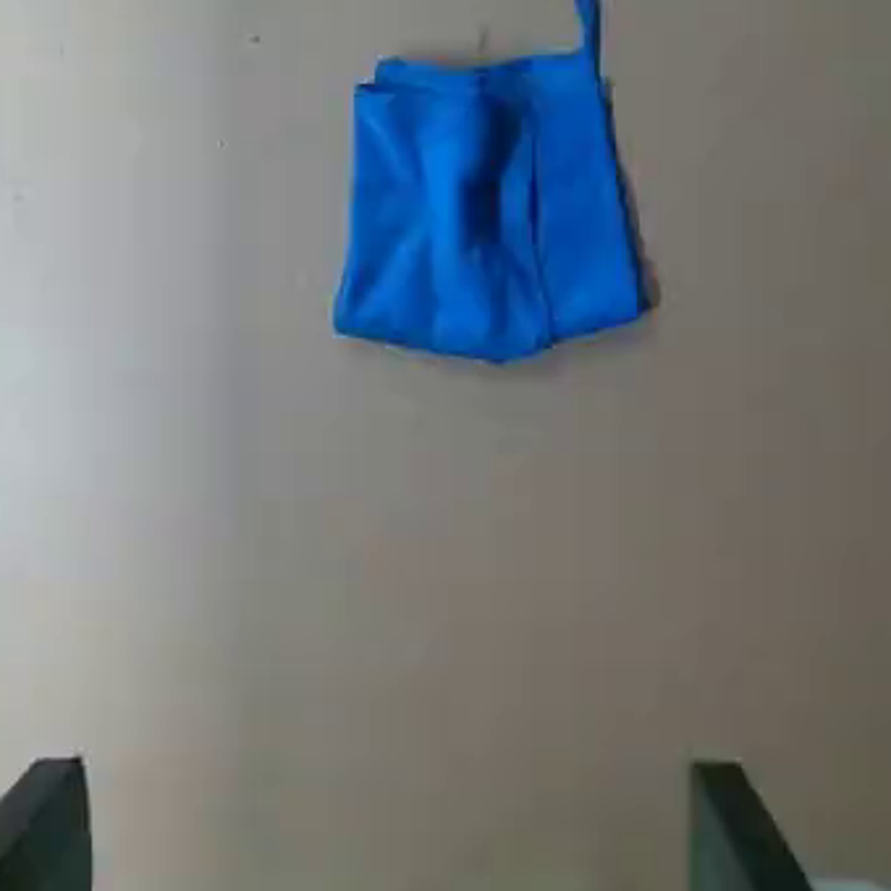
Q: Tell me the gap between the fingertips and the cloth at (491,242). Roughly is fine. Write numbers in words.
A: forty-one centimetres
